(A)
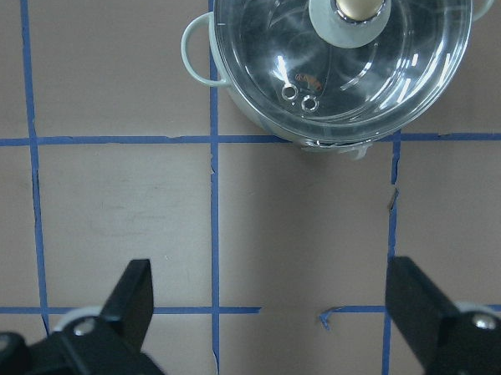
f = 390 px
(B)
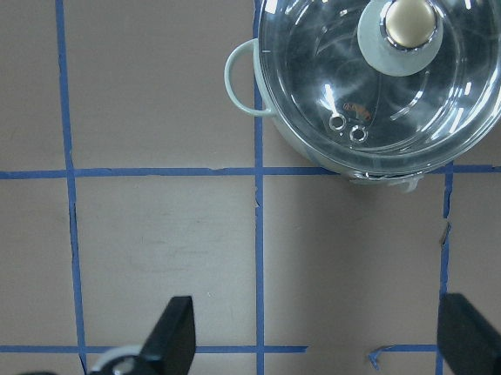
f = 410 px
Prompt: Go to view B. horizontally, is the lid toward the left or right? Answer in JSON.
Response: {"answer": "right"}

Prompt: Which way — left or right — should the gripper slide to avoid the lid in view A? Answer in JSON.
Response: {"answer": "left"}

